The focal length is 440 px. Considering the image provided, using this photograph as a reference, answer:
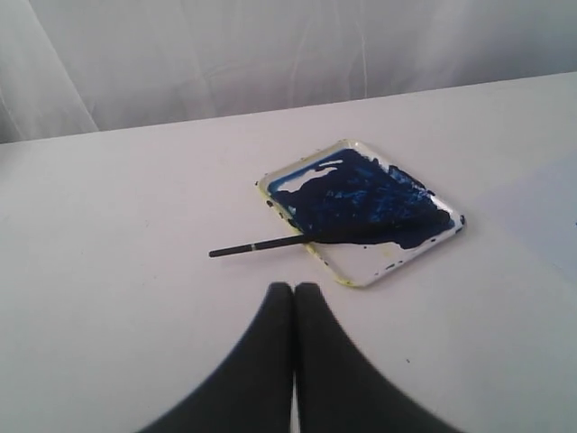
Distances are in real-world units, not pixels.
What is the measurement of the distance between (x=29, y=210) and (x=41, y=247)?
0.112m

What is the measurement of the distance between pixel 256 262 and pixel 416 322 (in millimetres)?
204

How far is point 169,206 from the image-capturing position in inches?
26.78

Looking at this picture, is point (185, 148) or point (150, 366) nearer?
point (150, 366)

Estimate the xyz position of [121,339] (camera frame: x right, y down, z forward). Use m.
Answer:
(-0.185, 0.159, 0.497)

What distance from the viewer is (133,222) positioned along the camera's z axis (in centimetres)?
66.1

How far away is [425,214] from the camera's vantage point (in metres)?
0.584

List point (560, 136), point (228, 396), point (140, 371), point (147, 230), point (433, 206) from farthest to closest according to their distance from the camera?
point (560, 136)
point (147, 230)
point (433, 206)
point (140, 371)
point (228, 396)

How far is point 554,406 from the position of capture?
0.384 m

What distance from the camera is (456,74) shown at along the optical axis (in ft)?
2.958

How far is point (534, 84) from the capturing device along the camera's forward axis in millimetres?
824

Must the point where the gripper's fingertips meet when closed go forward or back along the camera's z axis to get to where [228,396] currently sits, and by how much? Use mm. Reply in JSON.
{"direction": "back", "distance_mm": 54}

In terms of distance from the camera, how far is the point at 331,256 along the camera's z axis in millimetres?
550

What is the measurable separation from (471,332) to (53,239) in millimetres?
571

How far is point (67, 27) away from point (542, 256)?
857 mm

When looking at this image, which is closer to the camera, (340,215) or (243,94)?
(340,215)

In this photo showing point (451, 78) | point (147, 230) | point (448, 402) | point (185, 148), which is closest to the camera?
point (448, 402)

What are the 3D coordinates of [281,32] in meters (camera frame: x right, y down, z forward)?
(-0.012, -0.310, 0.842)

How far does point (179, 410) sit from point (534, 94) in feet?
2.907

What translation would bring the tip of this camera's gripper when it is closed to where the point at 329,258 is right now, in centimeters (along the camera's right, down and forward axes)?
(4.9, 4.5, 42.9)

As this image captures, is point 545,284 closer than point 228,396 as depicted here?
No

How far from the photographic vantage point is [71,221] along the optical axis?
2.243 feet

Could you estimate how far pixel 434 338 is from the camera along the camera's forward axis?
0.448 meters

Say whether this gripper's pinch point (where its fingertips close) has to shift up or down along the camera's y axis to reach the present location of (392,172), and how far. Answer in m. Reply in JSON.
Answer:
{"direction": "up", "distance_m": 0.067}

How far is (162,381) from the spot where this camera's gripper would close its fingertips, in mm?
387

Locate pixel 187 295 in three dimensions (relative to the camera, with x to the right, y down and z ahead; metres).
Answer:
(-0.122, 0.119, 0.536)
